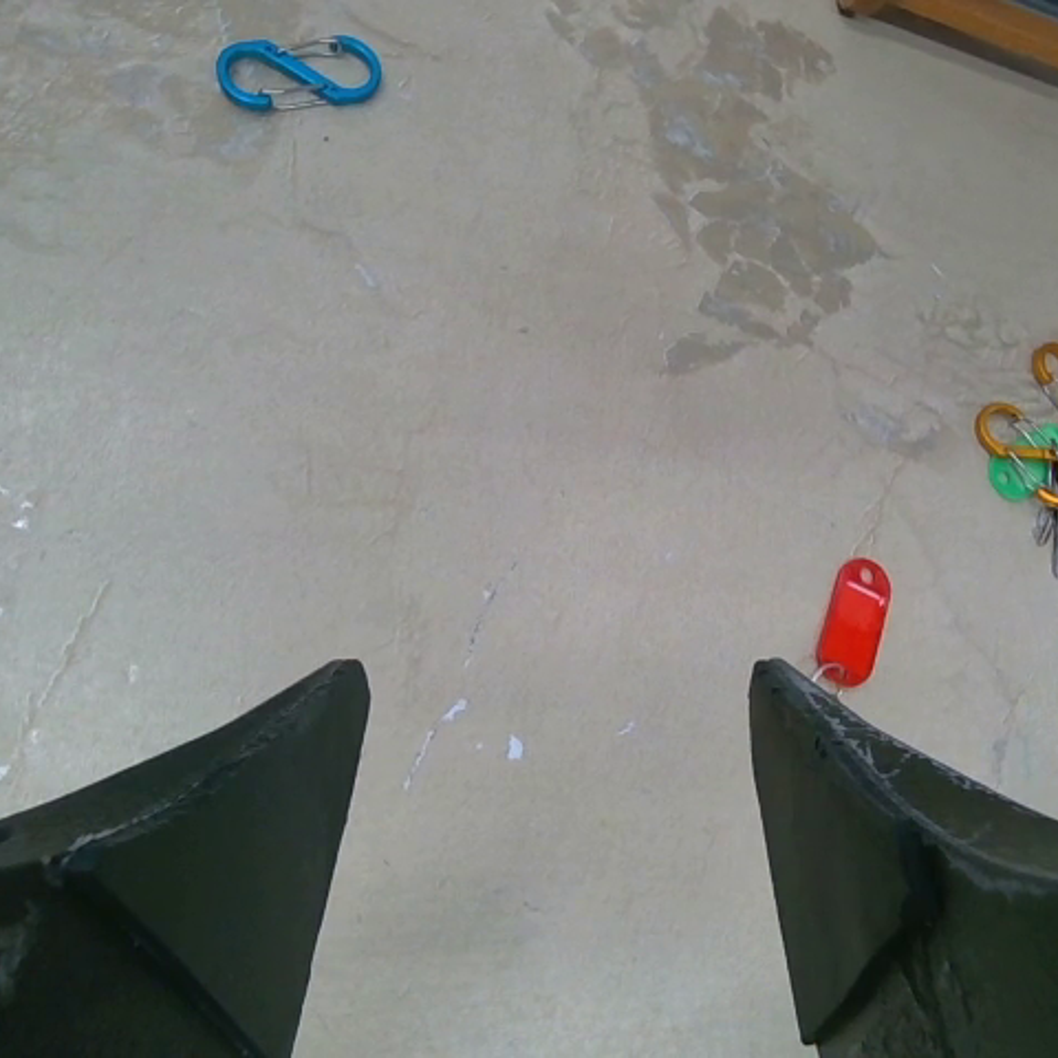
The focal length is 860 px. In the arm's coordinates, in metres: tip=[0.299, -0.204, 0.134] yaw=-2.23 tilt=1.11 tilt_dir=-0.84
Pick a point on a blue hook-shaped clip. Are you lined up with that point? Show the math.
Blue hook-shaped clip: pixel (316, 89)
Going straight down, the gripper lands at: (439, 711)
Error right in the image ~ -0.051 m
Error up in the image ~ 0.197 m
Image right, in the arm's axes = (cos(yaw), sin(yaw)) = (cos(-2.23), sin(-2.23)) = (-0.612, -0.790)
Image up, in the arm's axes = (-sin(yaw), cos(yaw)) = (0.790, -0.612)
Move = error right * image right + error up * image up = -0.051 * (-0.612, -0.790) + 0.197 * (0.790, -0.612) = (0.187, -0.080) m
Target = tip + move = (0.299, -0.204) + (0.187, -0.080) = (0.486, -0.284) m
Length of the move = sqrt(0.187**2 + (-0.080)**2) = 0.203 m
Lined up (within 0.02 m)? 0.203 >= 0.02, so no
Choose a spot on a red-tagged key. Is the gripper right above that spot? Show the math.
Red-tagged key: pixel (854, 622)
Going straight down, the gripper lands at: (439, 711)
Error right in the image ~ 0.145 m
Error up in the image ~ 0.033 m
Image right, in the arm's axes = (cos(yaw), sin(yaw)) = (cos(-2.23), sin(-2.23)) = (-0.612, -0.790)
Image up, in the arm's axes = (-sin(yaw), cos(yaw)) = (0.790, -0.612)
Move = error right * image right + error up * image up = 0.145 * (-0.612, -0.790) + 0.033 * (0.790, -0.612) = (-0.063, -0.135) m
Target = tip + move = (0.299, -0.204) + (-0.063, -0.135) = (0.236, -0.339) m
Length of the move = sqrt((-0.063)**2 + (-0.135)**2) = 0.149 m
Lined up (within 0.02 m)? 0.149 >= 0.02, so no
